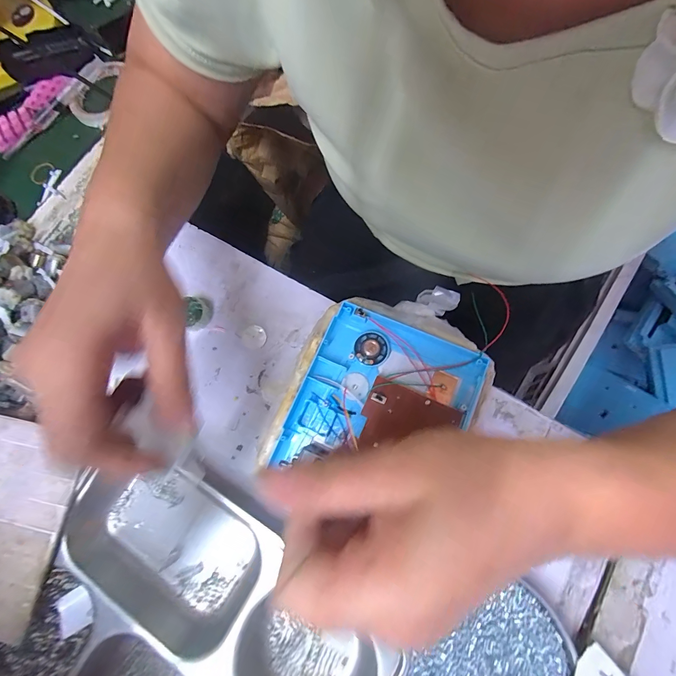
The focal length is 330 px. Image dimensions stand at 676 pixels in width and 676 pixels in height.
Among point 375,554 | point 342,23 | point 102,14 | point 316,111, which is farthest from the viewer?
point 102,14

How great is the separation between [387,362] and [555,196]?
163 mm

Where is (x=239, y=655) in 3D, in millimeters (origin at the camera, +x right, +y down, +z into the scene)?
(-70, 227, 240)

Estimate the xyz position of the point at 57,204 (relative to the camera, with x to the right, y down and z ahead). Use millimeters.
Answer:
(-321, -153, 383)

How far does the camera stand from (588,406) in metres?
0.554

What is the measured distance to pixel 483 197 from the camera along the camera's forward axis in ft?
0.696

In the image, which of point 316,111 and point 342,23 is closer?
point 342,23

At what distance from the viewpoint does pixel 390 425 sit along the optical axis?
268mm

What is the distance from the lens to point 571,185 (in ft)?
0.597

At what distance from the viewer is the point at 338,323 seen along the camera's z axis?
0.955 ft

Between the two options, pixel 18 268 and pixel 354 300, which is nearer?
pixel 354 300

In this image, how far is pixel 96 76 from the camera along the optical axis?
42.8 cm

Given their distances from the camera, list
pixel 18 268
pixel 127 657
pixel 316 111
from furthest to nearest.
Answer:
pixel 18 268 → pixel 127 657 → pixel 316 111

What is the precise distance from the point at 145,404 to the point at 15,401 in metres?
0.267

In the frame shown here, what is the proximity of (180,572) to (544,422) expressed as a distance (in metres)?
0.340

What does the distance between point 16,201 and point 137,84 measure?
0.266 m

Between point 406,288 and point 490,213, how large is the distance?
15.9 cm

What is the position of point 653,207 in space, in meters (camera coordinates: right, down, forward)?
(0.177, -0.073, 0.187)

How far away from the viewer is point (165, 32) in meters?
0.236

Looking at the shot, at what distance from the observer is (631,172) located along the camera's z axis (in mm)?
165

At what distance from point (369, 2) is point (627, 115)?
135 millimetres

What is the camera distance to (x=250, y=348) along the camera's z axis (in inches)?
13.16

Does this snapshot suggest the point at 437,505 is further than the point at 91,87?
No
